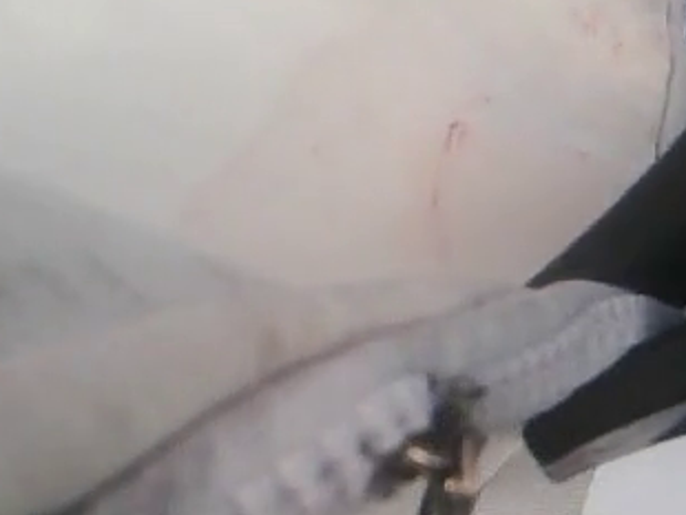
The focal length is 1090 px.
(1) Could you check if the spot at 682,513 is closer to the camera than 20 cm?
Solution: No.
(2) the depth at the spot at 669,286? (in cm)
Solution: 14.4
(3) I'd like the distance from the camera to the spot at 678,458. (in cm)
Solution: 47.4
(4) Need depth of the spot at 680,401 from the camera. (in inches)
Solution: 5.1
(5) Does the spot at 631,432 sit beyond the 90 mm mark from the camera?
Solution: Yes.
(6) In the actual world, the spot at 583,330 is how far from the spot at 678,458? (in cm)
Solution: 36.9
